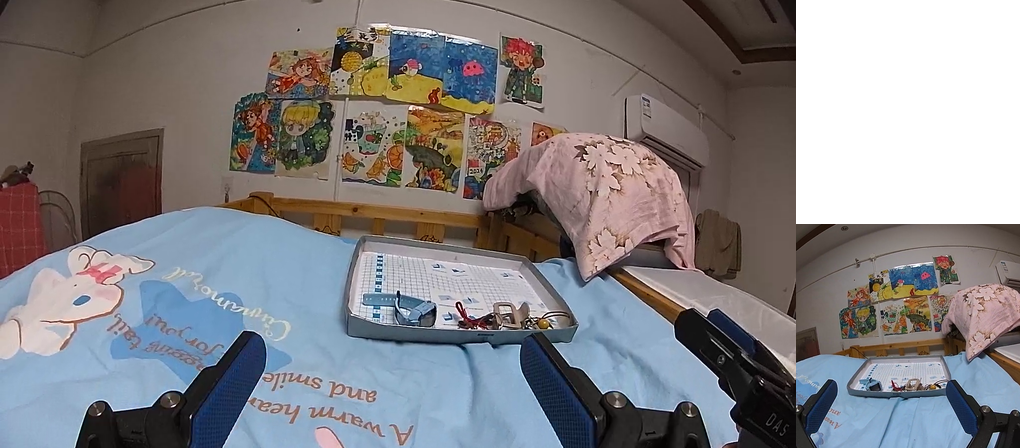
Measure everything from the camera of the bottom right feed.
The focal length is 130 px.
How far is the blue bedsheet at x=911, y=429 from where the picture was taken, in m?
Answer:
0.217 meters
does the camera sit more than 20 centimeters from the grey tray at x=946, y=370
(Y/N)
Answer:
Y
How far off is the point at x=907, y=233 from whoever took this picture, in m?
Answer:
1.248 meters
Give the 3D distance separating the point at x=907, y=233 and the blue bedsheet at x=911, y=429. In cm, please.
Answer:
178.9 centimeters
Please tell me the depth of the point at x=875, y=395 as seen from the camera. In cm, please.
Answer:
36.9 centimeters
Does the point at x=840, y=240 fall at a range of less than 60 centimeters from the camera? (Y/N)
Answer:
N
